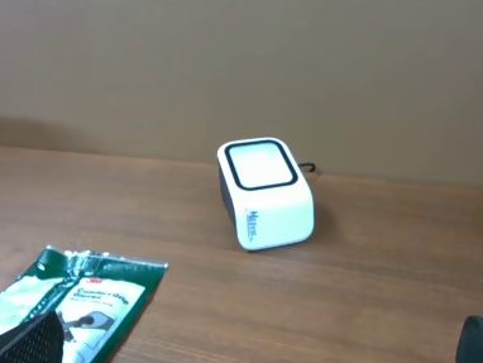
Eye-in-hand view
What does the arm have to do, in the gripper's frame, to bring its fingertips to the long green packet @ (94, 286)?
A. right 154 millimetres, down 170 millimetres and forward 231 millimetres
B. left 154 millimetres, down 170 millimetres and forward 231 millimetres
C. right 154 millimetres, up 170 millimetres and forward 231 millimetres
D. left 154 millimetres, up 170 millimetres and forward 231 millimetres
B
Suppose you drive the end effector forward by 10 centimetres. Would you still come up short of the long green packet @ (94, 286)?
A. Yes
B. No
A
